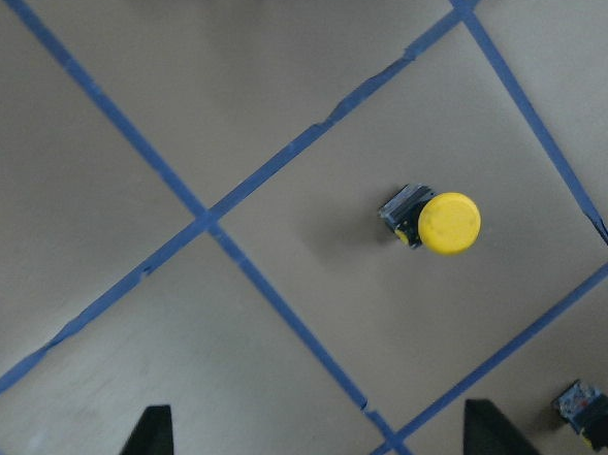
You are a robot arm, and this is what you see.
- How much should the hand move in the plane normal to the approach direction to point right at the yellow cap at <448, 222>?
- right by 87mm, up by 54mm
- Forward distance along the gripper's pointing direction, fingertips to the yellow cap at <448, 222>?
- 129mm
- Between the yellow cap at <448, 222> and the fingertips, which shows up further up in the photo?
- the yellow cap at <448, 222>
